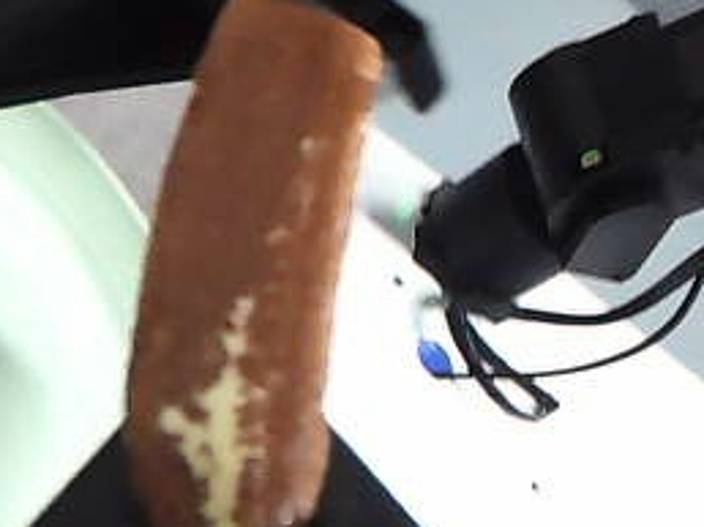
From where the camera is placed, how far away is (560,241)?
0.525m

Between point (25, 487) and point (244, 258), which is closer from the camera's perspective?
point (244, 258)

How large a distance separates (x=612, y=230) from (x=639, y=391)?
16.1 centimetres

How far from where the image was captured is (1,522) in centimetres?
26.6

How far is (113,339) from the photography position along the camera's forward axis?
290 mm

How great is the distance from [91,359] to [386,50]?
10.1 cm

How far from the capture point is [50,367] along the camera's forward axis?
0.284m

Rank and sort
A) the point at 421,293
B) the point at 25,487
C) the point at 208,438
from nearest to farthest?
the point at 208,438
the point at 25,487
the point at 421,293

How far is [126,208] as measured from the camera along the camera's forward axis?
0.936 feet

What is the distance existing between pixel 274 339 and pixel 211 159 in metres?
0.014

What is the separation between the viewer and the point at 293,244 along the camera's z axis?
0.286 ft

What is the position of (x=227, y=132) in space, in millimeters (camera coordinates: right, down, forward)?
(-9, -10, 90)

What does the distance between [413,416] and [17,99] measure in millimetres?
308

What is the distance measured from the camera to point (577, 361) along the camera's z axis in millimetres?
620

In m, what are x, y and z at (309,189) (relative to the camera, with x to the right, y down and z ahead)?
(-0.003, -0.005, 0.088)

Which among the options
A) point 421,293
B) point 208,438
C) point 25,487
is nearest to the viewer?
point 208,438

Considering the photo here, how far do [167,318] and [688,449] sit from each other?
599mm

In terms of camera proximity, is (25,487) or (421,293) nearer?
(25,487)

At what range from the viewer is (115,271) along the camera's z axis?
0.289 m

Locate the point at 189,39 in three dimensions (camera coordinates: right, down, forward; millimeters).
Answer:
(-35, -49, 266)

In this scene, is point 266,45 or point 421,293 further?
point 421,293

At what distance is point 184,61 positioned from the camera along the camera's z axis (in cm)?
27.1
